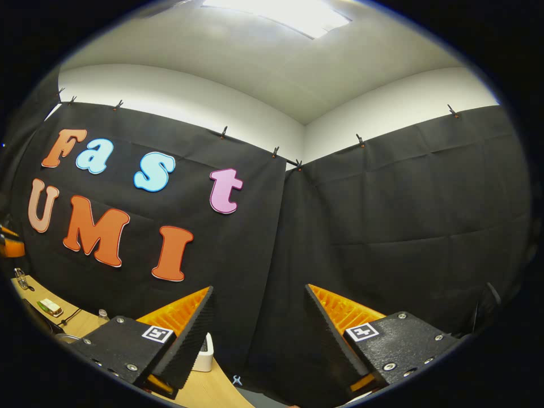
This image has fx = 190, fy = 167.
1. Say whether the white appliance at pixel (204,354) is located less than 0.8 m from the camera that shot this.
Yes
2. Is the surface at (289,173) in excess of 0.9 m from the lens?
Yes
3. How far is the surface at (140,168) from me, looking through this camera? I need it in m.
About 0.679 m
